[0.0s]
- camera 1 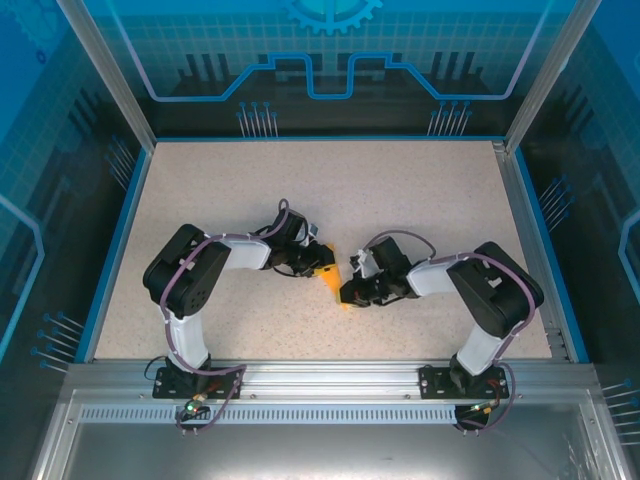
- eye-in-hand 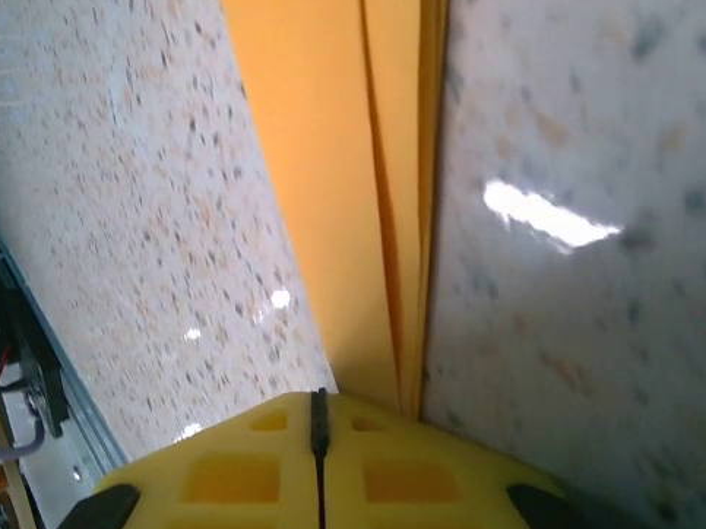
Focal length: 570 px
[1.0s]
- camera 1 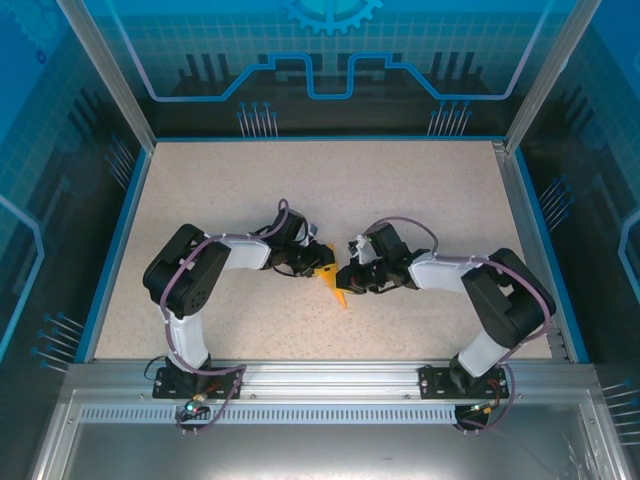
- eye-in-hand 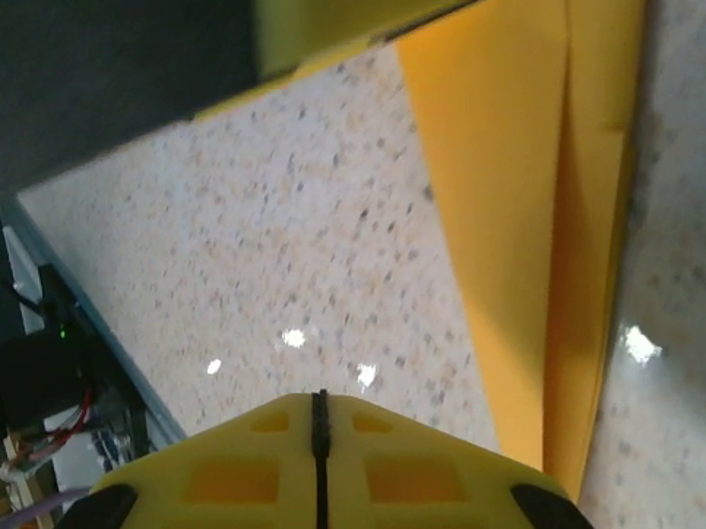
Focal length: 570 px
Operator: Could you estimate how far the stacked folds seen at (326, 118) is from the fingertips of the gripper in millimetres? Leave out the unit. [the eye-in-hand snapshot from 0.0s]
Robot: 51
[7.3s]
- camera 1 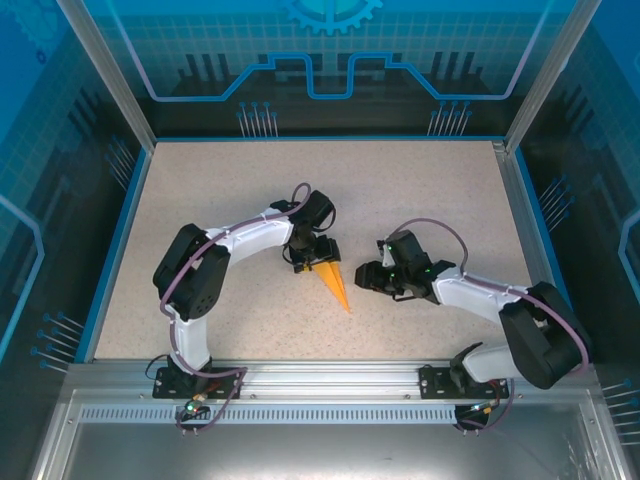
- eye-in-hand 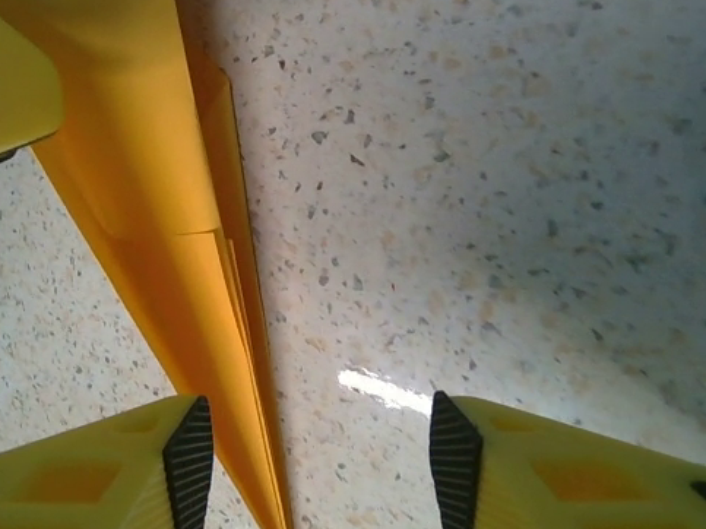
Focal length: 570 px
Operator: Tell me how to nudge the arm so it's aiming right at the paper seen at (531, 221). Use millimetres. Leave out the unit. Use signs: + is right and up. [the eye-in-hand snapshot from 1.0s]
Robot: 37, 26
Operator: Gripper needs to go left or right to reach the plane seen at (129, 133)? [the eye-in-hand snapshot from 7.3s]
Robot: left
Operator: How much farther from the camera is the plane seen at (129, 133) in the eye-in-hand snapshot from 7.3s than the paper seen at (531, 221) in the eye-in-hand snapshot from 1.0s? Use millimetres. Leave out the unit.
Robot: 52
